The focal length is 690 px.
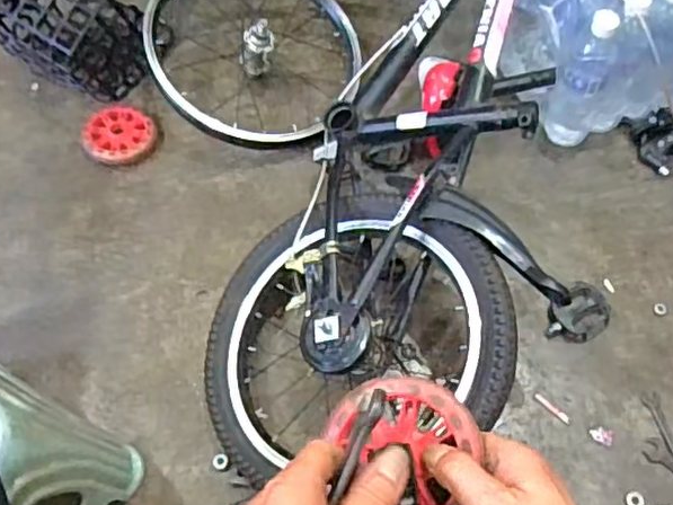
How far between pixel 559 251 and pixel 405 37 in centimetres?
36.0

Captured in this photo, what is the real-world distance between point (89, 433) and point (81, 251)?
0.313 metres

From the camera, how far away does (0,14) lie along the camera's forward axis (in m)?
1.041

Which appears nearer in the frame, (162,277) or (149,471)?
(149,471)

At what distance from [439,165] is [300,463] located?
20.48 inches

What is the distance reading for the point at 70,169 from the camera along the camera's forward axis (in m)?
1.053

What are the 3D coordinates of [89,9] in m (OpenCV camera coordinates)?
(-0.339, -0.334, 1.026)

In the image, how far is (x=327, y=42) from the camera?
44.23 inches

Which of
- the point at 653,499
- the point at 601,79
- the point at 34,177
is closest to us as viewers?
the point at 653,499

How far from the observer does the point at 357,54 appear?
3.613ft

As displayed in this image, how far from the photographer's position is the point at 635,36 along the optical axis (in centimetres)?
89.6

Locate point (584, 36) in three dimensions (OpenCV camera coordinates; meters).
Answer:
(0.329, -0.283, 0.911)

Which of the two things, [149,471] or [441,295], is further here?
[441,295]

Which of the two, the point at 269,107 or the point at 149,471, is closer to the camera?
the point at 149,471

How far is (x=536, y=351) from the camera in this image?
0.891m

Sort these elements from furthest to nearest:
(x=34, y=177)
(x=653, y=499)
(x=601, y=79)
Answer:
1. (x=34, y=177)
2. (x=601, y=79)
3. (x=653, y=499)

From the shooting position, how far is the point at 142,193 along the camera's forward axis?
102.8cm

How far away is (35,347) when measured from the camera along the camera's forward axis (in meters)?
0.931

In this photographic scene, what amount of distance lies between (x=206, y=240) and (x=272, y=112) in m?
0.245

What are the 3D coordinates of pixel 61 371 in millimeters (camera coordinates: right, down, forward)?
(-350, 155, 908)

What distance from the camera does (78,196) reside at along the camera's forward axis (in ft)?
3.402

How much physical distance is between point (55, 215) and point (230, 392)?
15.62 inches

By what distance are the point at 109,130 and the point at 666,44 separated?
0.800m
